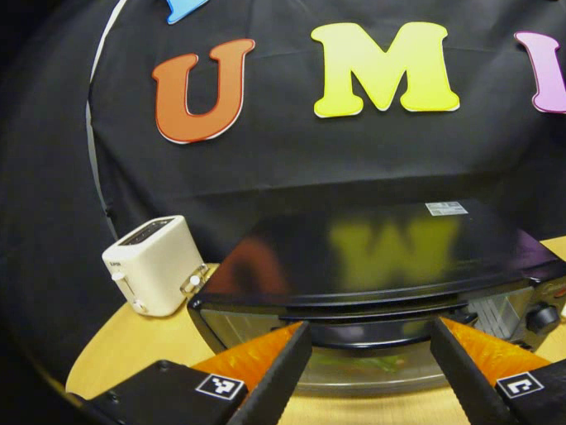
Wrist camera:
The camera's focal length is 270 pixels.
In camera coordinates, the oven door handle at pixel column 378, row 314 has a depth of 5.6 inches.
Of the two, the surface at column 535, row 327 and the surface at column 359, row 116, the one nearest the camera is the surface at column 535, row 327.
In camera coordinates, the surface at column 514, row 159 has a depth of 16.6 inches.
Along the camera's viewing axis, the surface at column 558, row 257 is 4.6 inches out.
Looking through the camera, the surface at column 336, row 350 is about 5.3 inches away.
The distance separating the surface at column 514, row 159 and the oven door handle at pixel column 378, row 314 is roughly 22.9 inches.
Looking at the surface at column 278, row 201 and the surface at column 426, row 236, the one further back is the surface at column 278, row 201.
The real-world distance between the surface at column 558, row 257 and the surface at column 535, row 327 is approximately 2.7 inches.
